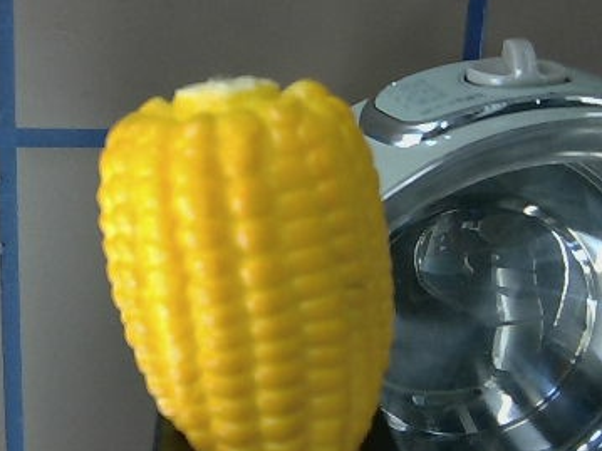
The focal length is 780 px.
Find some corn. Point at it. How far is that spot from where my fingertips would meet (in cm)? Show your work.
Where the fingertips would meet: at (265, 442), depth ≈ 16.0 cm
Corn: at (243, 228), depth ≈ 12.4 cm
Ahead = object depth - fingertip depth = 12.4 - 16.0 = -3.6 cm
Right of the fingertips ≈ -0.6 cm
Down from the fingertips ≈ -4.7 cm
Total distance = sqrt(ahead^2 + right^2 + down^2) = sqrt((-3.6)^2 + (-0.6)^2 + (-4.7)^2) = 6.0 cm
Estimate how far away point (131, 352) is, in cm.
42.8
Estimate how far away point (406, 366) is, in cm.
39.9
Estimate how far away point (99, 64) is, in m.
0.392
